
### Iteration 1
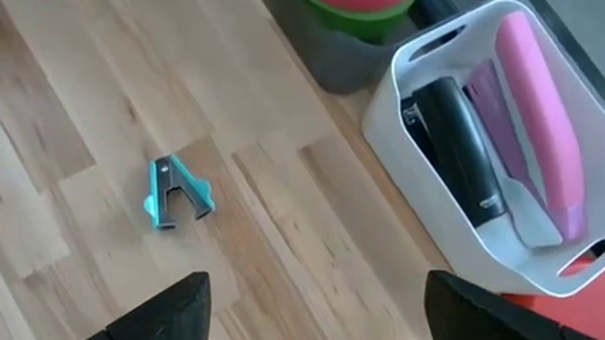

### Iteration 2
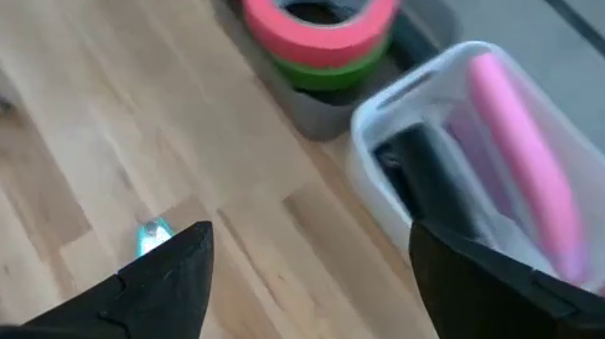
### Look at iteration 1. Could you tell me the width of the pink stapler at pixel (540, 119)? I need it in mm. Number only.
31

